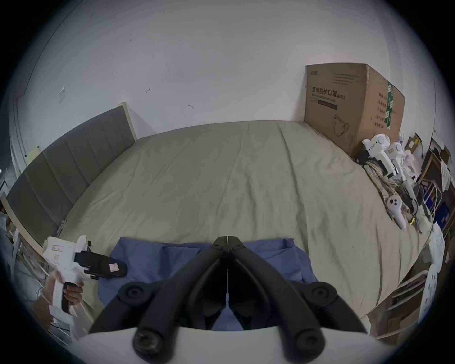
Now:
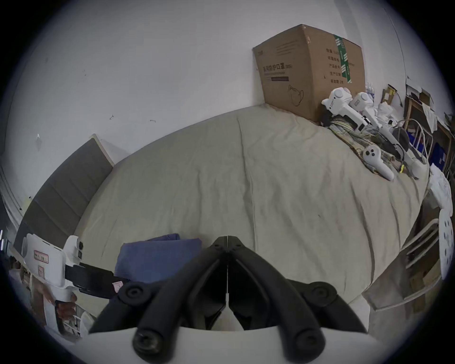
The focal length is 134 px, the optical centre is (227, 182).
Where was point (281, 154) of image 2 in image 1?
[327, 182]
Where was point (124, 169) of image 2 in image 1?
[149, 147]
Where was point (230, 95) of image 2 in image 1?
[275, 104]
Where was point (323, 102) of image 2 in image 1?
[363, 141]
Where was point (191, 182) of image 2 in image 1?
[240, 187]
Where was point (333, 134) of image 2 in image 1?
[366, 174]
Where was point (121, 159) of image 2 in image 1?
[146, 136]
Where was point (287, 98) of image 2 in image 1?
[330, 125]
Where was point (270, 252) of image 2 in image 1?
[318, 272]
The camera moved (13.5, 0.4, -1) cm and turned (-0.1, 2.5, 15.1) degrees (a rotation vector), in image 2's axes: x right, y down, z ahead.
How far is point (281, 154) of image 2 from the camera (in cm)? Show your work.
In image 1: (327, 182)
Lens distortion: too large to triangulate
Estimated depth: about 39.3 cm
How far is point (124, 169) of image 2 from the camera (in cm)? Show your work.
In image 1: (149, 147)
Lens distortion: too large to triangulate
Estimated depth: about 75.6 cm
